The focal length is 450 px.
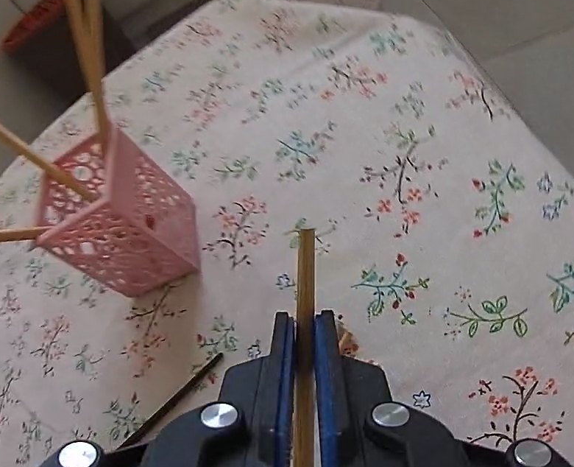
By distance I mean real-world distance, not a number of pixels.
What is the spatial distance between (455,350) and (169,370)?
18.5cm

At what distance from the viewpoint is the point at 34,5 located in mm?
936

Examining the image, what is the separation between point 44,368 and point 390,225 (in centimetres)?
31.1

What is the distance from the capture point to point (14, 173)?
53.5cm

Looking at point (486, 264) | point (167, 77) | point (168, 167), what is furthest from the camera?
point (167, 77)

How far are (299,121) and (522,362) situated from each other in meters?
0.240

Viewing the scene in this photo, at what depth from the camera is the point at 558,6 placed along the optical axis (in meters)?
0.618

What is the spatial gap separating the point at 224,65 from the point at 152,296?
0.781 feet

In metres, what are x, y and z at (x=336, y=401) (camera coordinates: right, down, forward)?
(0.010, 0.033, 0.086)

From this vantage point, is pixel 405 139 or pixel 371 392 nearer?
pixel 371 392

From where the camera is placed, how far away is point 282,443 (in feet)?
0.257

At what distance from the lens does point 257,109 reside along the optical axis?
0.380 meters

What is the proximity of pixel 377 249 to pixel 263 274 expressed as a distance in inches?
3.02

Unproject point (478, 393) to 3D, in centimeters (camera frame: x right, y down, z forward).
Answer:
(9.6, 8.2, 20.5)

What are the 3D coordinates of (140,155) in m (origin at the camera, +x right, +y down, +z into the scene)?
(-0.102, -0.054, 0.303)

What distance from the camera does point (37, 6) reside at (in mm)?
936

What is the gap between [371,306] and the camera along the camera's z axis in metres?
0.255

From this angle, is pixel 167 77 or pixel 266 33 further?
pixel 167 77

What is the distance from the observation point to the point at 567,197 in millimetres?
229

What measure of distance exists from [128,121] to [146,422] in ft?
1.017

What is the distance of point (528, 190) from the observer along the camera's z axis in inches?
9.54

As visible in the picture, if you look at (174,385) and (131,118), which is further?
(131,118)

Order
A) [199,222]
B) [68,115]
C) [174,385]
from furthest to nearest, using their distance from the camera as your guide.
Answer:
[68,115], [199,222], [174,385]
